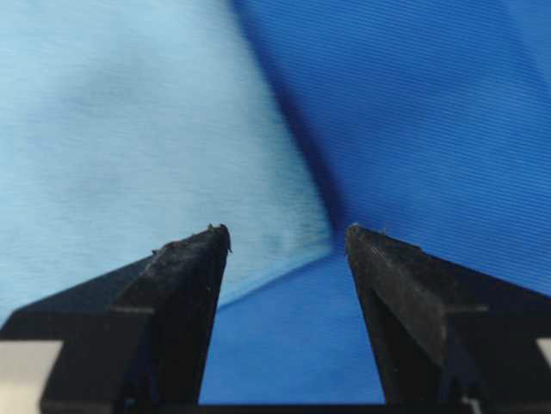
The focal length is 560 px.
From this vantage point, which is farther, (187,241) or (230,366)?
(230,366)

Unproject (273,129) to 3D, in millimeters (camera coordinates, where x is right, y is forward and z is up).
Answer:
(1, 229, 35)

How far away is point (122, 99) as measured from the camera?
0.23 metres

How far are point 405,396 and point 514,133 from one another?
0.15 metres

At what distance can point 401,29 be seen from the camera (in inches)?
9.00

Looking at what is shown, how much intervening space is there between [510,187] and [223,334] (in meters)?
0.13

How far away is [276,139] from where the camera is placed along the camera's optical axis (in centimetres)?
22.9

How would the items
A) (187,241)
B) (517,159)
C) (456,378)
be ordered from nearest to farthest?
(456,378), (187,241), (517,159)

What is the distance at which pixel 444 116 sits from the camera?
22.7 cm

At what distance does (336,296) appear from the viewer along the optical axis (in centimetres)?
22.8

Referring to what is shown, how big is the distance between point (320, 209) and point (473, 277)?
12.7 cm

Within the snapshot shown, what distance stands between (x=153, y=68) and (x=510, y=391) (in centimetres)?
19.0

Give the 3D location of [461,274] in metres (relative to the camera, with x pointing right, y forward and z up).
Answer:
(0.036, 0.105, -0.011)

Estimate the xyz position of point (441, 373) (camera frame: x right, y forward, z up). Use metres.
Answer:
(0.027, 0.088, -0.025)

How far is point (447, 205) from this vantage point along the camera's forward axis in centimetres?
22.6

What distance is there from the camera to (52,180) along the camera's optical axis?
23.2 cm

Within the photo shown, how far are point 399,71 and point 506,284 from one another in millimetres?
148

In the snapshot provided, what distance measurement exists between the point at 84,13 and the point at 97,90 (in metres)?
0.03

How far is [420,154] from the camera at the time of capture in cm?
22.7

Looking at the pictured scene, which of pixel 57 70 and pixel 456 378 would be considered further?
pixel 57 70

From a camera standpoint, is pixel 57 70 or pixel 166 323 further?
pixel 57 70

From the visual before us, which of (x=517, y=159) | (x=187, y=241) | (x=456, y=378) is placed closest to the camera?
(x=456, y=378)

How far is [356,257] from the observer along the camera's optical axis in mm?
140
